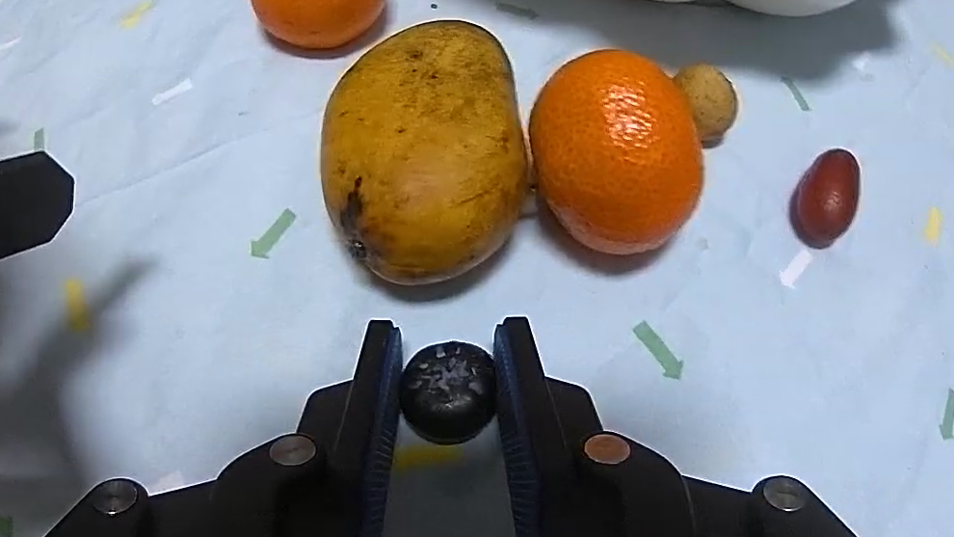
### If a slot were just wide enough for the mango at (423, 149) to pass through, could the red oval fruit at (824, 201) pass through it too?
Yes

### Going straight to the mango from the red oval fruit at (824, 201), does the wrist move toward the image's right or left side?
Left

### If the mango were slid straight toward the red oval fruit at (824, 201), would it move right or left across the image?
Right

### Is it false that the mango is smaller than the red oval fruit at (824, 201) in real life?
Yes

